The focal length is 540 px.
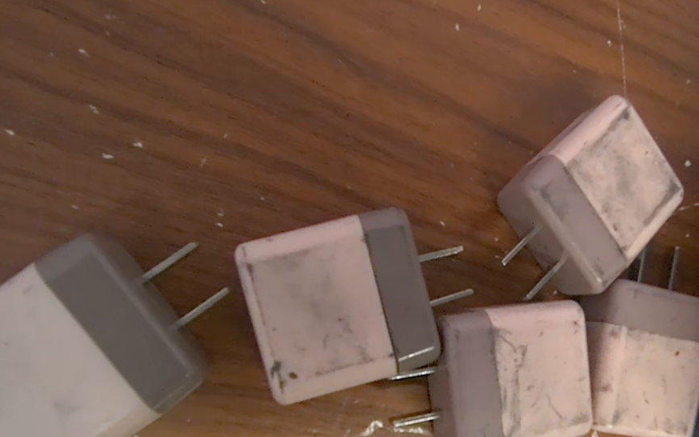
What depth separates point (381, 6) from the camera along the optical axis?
0.585 ft

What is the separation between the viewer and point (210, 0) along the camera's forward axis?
17.2cm

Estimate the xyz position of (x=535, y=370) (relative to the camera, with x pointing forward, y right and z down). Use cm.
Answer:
(14.6, 5.4, 4.1)

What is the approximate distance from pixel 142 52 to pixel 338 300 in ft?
0.269

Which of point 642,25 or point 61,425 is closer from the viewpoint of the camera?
point 61,425

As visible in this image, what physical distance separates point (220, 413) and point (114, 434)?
31 millimetres

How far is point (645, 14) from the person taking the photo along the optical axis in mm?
190

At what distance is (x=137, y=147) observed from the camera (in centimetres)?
16.6

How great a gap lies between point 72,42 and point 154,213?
4.4 cm

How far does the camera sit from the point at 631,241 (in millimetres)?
153

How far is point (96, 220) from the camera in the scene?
0.536 feet

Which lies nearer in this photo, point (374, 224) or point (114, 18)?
point (374, 224)

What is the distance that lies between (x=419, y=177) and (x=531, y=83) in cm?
5.0

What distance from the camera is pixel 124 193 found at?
165 millimetres

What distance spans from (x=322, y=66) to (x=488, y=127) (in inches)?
2.13

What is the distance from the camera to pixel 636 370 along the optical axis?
0.492 ft

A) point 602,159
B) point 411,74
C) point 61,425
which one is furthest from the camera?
point 411,74

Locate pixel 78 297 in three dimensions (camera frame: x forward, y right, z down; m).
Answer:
(0.137, -0.058, 0.018)

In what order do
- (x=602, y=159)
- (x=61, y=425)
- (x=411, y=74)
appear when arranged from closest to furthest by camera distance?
(x=61, y=425)
(x=602, y=159)
(x=411, y=74)

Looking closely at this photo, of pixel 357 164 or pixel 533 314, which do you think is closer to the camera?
pixel 533 314

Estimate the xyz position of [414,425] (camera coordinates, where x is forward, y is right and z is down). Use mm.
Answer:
(167, 21, 62)

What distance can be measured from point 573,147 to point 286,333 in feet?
0.309

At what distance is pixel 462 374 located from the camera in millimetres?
144
